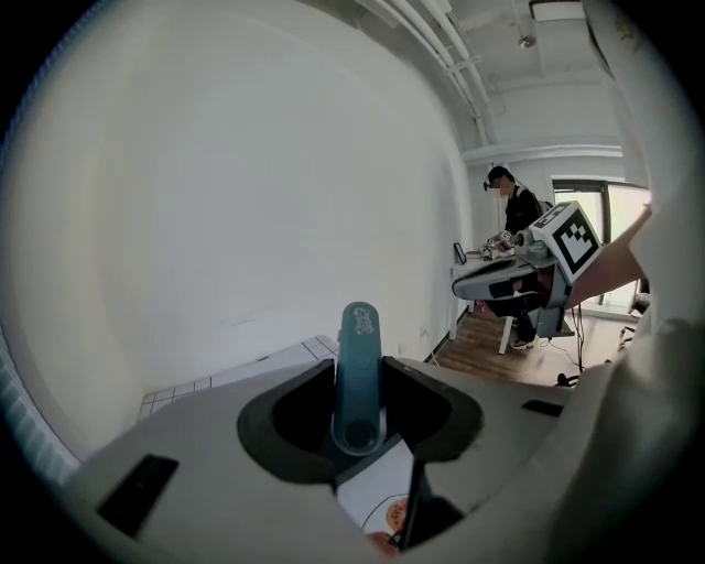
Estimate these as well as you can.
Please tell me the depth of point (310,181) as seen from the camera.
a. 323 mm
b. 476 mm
b
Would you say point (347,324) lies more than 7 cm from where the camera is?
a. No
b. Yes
b
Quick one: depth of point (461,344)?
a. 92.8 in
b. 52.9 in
b
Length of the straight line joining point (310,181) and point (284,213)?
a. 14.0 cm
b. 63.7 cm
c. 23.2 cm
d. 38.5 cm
a
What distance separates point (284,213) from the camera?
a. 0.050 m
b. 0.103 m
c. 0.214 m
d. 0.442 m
d
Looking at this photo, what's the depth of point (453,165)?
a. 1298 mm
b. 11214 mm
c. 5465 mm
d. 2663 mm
a
